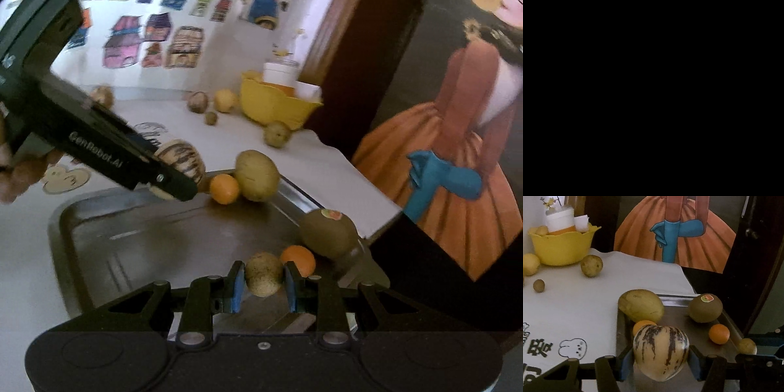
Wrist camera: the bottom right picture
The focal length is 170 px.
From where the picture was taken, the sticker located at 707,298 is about 276 millimeters away.
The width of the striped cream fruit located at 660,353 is 48 millimeters.
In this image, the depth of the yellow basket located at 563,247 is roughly 336 millimeters.
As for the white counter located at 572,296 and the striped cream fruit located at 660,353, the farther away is the white counter.
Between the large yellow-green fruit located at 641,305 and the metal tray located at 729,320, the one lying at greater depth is the metal tray.
